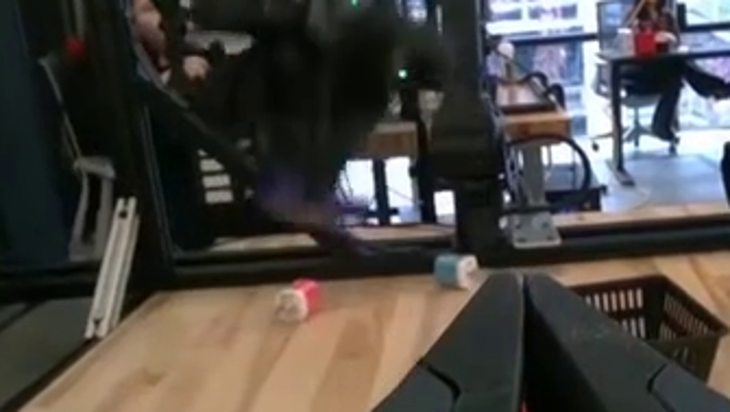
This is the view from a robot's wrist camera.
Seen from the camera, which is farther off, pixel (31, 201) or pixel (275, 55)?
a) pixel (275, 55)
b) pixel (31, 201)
b) pixel (31, 201)
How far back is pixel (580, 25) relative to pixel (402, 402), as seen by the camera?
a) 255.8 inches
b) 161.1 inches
b) 161.1 inches
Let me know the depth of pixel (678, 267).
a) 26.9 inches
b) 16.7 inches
a) 26.9 inches
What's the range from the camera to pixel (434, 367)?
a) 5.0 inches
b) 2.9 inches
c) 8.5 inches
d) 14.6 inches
b) 2.9 inches
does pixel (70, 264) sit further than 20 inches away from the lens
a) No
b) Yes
b) Yes
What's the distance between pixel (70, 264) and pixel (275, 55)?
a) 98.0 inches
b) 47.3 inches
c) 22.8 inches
c) 22.8 inches
